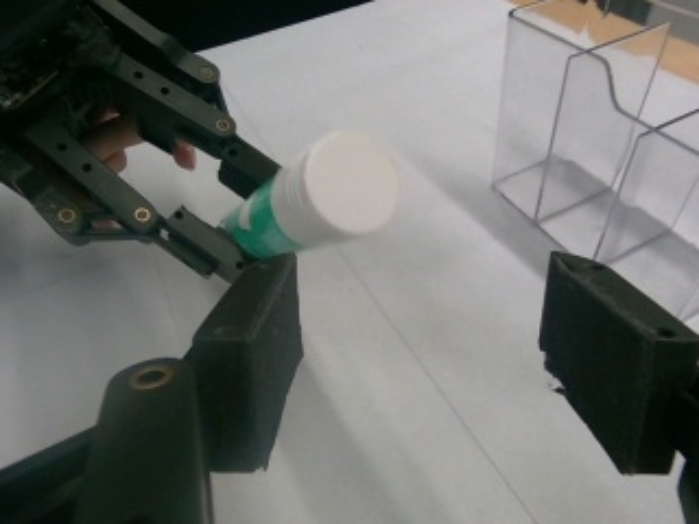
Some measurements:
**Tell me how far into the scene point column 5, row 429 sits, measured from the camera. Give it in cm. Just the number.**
21.5

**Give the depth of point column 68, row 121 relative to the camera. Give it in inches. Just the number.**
6.9

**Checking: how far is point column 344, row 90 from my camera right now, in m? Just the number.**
0.383

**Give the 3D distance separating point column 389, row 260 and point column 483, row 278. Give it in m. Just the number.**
0.050

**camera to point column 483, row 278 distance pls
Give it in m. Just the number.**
0.235

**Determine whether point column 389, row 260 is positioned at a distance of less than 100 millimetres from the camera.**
Nope.

